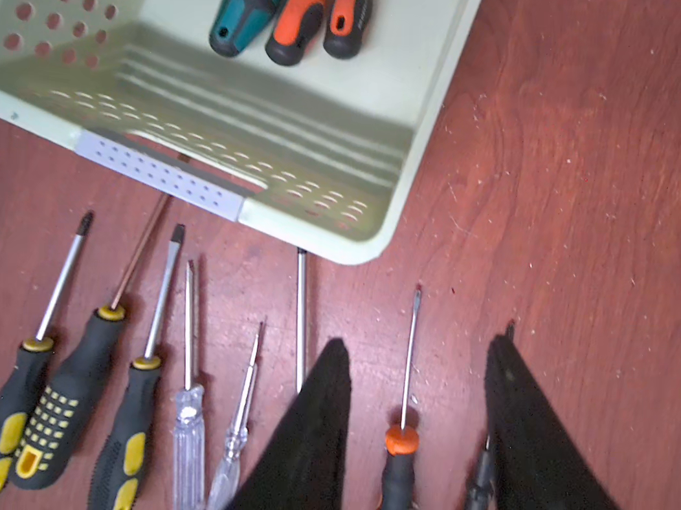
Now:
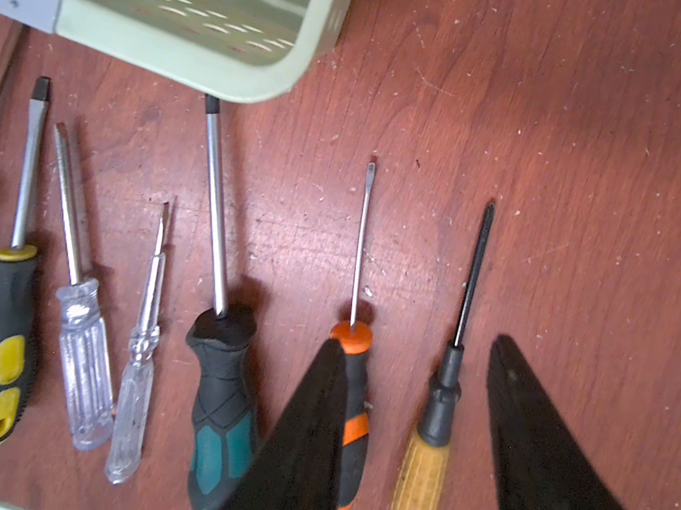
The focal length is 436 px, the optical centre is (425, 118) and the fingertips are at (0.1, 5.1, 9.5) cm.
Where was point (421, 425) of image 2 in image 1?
out of view
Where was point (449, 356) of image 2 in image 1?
[482, 458]
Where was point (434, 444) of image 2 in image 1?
out of view
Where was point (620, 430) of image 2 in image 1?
out of view
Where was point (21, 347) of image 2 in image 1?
[143, 443]
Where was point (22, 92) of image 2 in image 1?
[164, 236]
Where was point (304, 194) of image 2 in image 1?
[365, 315]
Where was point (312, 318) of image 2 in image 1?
[369, 422]
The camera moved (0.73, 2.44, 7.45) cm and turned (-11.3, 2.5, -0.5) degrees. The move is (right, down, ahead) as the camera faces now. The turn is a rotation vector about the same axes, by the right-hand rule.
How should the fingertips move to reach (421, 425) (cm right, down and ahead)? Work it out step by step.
In image 1: out of view, so can't triangulate
Depth by eye ≈ 20.9 cm
Right of the camera ≈ -0.2 cm
Down from the camera ≈ 13.7 cm
Offset = (right, down, depth) - fingertips = (-0.2, 13.7, 20.9) - (0.1, 5.1, 9.5) = (-0.3, 8.6, 11.4) cm
If I closed now, would that point be between the fingertips? no
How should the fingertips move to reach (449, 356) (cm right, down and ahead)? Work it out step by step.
In image 1: (482, 458)
Lens distortion: small, but non-square pixels can throw off triangulation
Depth by eye ≈ 20.7 cm
Right of the camera ≈ 1.1 cm
Down from the camera ≈ 10.5 cm
Offset = (right, down, depth) - fingertips = (1.1, 10.5, 20.7) - (0.1, 5.1, 9.5) = (1.0, 5.4, 11.2) cm
If I closed now, would that point be between the fingertips? no
